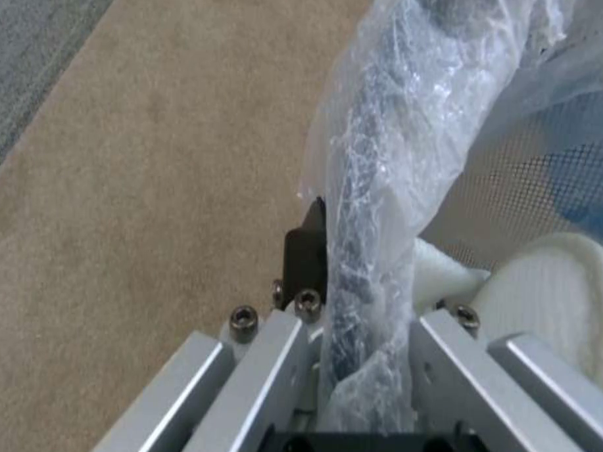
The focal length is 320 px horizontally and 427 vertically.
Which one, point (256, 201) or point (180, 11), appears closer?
point (256, 201)

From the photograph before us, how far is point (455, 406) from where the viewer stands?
78mm

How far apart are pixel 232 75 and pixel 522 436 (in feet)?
1.860

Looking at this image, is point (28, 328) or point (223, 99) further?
point (223, 99)

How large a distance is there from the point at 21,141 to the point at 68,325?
23.5cm

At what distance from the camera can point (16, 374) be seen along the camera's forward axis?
35.5 centimetres

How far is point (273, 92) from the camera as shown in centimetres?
55.2

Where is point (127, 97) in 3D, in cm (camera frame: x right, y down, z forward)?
(-27.9, -15.5, 51.1)

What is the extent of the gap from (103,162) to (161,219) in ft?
0.379

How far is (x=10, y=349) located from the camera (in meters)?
0.363

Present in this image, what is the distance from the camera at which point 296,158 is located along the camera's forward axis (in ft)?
1.671

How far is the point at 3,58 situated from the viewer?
509 millimetres

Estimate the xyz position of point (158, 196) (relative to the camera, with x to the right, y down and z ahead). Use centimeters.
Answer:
(-20.4, -3.2, 45.6)

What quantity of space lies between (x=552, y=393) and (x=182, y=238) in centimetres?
42.5

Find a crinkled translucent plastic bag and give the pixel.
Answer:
[406,112]

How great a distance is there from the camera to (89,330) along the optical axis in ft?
1.251

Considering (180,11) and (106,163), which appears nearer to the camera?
(106,163)

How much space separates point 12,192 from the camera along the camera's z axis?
0.430m
